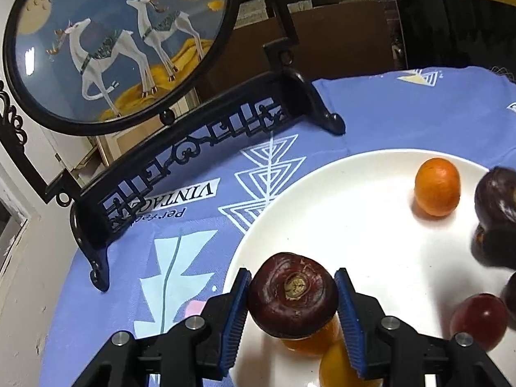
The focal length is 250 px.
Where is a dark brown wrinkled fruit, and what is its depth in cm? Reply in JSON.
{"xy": [293, 294], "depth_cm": 10.3}
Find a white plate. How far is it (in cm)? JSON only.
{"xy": [348, 214], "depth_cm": 21.3}
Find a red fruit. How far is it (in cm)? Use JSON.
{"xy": [480, 316], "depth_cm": 9.9}
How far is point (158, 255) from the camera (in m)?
0.253
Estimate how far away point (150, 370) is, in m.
0.061
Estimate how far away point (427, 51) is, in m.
0.737
